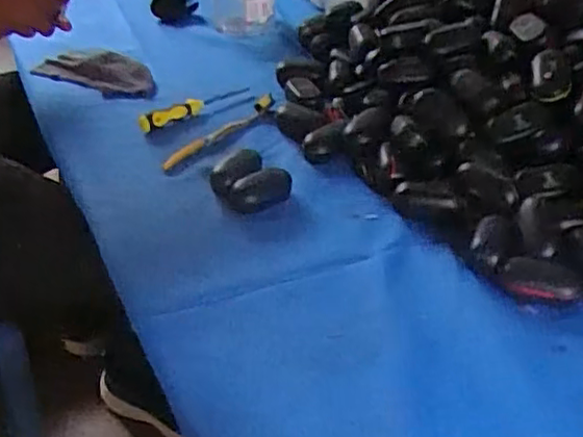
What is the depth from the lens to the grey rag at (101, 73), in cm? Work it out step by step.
Opposite edges: (45, 59), (155, 92)
True size parallel to the image plane ≈ 16.1 cm
Size in pixels = √((155 − 45)² + (92 − 59)²) = 115 px
Focal length ≈ 670 px
Distance = focal length × true size / size in pixels = 670 × 16.1 / 115 = 93.8 cm
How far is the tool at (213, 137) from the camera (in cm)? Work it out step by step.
Opposite edges: (163, 170), (273, 99)
True size parallel to the image plane ≈ 15.3 cm
Size in pixels = √((273 − 163)² + (170 − 99)²) = 131 px
Distance = focal length × true size / size in pixels = 670 × 15.3 / 131 = 78.3 cm
